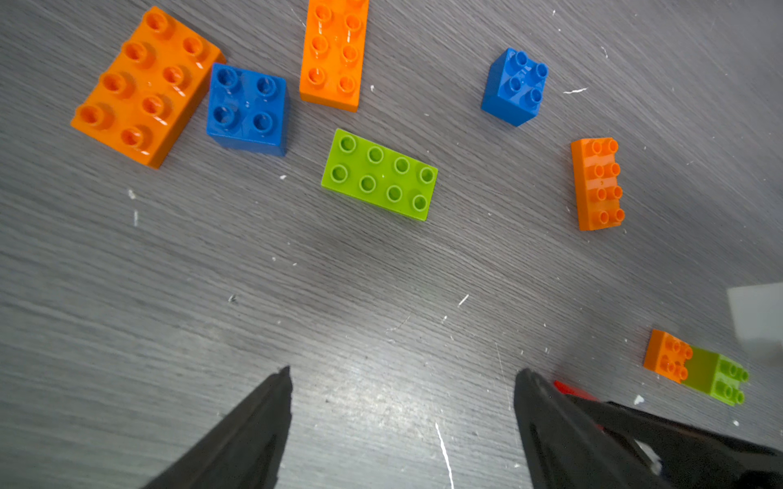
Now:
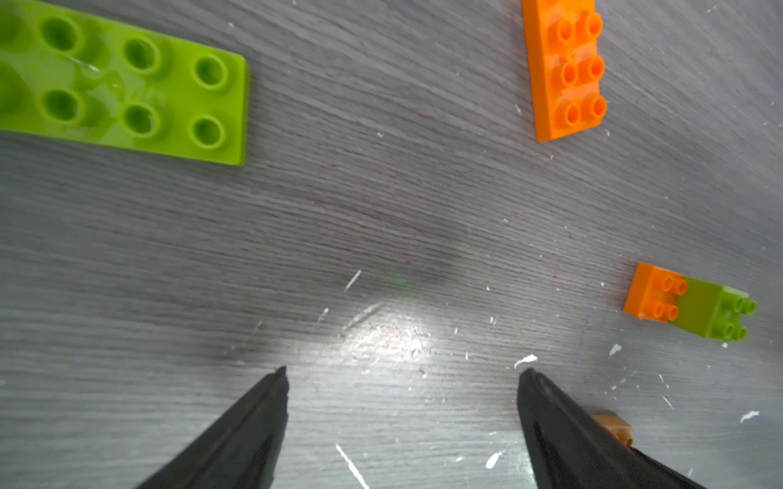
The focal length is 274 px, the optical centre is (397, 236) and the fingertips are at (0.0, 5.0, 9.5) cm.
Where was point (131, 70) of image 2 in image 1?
[397, 172]
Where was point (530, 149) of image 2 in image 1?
[575, 235]
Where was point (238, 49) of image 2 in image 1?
[430, 163]
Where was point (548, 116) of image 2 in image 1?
[587, 216]
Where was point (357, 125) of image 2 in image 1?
[478, 207]
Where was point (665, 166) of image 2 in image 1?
[667, 259]
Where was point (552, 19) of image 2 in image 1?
[590, 163]
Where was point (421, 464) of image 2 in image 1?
[489, 460]
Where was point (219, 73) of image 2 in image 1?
[430, 177]
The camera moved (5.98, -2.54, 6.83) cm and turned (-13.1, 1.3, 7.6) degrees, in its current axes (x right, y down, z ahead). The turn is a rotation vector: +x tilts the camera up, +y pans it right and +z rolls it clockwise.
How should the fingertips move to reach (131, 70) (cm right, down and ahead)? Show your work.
Match in image 1: (397, 172)
Lens distortion: small
Corrected for the turn = (397, 172) rotated by (13.1, -1.3, -7.6) degrees = (377, 102)
Shift in x = 377 - 131 = 246 px
Pixels from centre = 377 - 397 = -20 px
Depth = (focal length · move right - pixels from centre · move ahead) / shift = (274 · 5.98 - (-20) · 6.83) / 246 = (1638.52 - (-136.6)) / 246 = 1775.12 / 246 = 7.2 cm
Right of the camera ≈ -7.1 cm
Down from the camera ≈ -4.1 cm
From the fingertips = (right, down, depth) - fingertips = (-7.1, -4.1, 7.2) - (0.0, 5.0, 9.5) = (-7.1, -9.1, -2.3) cm
Between the fingers? no
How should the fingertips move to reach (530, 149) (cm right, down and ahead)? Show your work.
Match in image 1: (575, 235)
Lens distortion: small
Corrected for the turn = (575, 235) rotated by (13.1, -1.3, -7.6) degrees = (567, 148)
Shift in x = 567 - 530 = 37 px
Pixels from centre = 567 - 397 = 170 px
Depth = (focal length · move right - pixels from centre · move ahead) / shift = (274 · 5.98 - 170 · 6.83) / 37 = (1638.52 - 1161.1) / 37 = 477.42 / 37 = 12.9 cm
Right of the camera ≈ 6.3 cm
Down from the camera ≈ -3.8 cm
From the fingertips = (right, down, depth) - fingertips = (6.3, -3.8, 12.9) - (0.0, 5.0, 9.5) = (6.3, -8.8, 3.4) cm
Between the fingers? no
